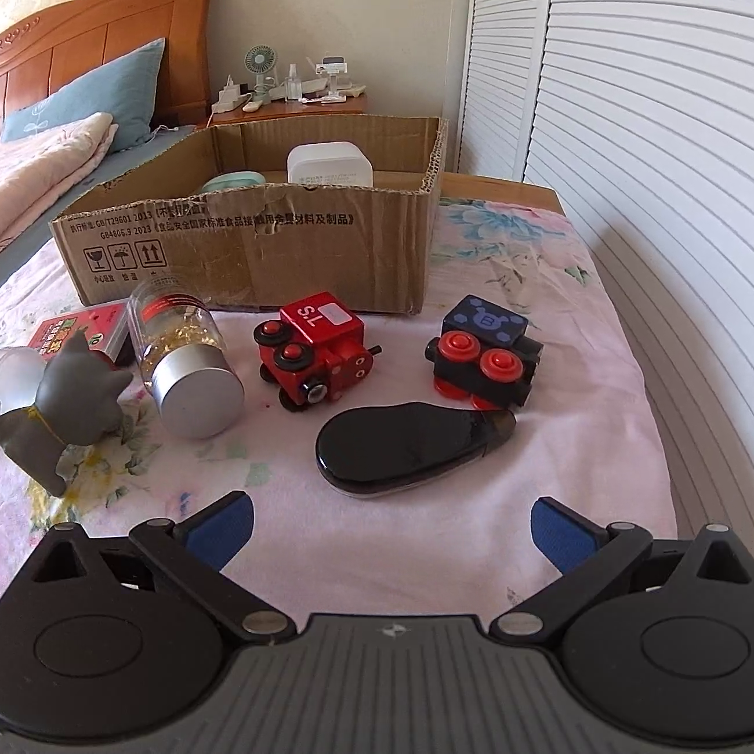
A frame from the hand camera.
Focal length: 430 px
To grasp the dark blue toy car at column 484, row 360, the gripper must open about 4.7cm.
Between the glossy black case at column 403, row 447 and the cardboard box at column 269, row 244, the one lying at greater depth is the cardboard box.
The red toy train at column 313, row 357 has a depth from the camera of 18.7cm.
